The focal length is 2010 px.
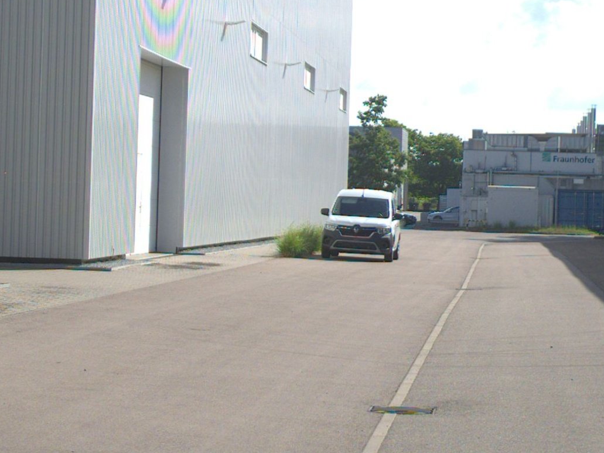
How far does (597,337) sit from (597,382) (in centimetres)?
571

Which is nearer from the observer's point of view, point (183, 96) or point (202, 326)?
point (202, 326)

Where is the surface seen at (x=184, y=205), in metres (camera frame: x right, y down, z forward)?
(-2.80, -0.49, 47.90)

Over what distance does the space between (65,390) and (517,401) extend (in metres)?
3.56

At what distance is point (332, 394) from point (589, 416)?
2.47 metres

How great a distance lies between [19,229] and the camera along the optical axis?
37.2 metres

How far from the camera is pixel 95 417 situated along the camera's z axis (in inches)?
543

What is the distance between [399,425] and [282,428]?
3.33 ft

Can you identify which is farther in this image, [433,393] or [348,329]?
[348,329]

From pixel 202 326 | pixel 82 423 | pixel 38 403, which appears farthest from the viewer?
pixel 202 326

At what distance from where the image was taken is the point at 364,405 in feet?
51.6

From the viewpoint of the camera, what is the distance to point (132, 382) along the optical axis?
16.3 m

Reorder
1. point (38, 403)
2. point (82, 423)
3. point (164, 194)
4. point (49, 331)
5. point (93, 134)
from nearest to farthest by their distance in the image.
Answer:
point (82, 423), point (38, 403), point (49, 331), point (93, 134), point (164, 194)

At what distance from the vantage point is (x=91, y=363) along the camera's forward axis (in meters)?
17.6

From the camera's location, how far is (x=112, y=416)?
13.8m

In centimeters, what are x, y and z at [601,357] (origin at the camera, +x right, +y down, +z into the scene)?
(300, 130, 2008)

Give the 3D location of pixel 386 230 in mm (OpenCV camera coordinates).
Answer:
(2110, 96, 50120)

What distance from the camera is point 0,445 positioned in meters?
12.0

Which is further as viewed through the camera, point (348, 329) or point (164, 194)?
point (164, 194)

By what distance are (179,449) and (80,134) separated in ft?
82.2

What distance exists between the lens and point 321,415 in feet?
48.8

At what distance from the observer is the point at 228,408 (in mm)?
14914

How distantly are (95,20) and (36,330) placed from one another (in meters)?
17.1
